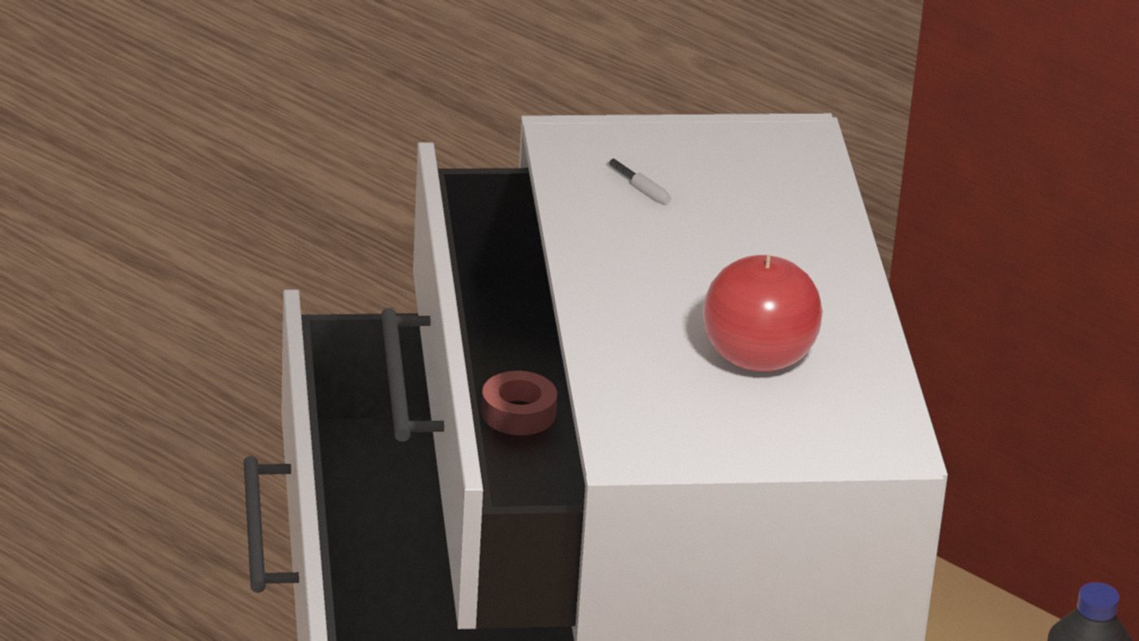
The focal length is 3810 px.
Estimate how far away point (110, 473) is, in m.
4.464
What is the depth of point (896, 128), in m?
5.209
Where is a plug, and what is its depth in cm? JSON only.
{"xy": [643, 182], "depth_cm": 282.9}
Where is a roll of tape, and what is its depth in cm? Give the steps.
Pixel: (519, 391)
Endpoints: (483, 401), (556, 404)
Apparent size = sqrt((556 - 483)^2 + (404 - 401)^2) = 73 px
Real size: about 5.4 cm
Depth = focal length * real size / apparent size = 3810 * 5.4 / 73 = 281.8 cm
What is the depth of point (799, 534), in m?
2.570
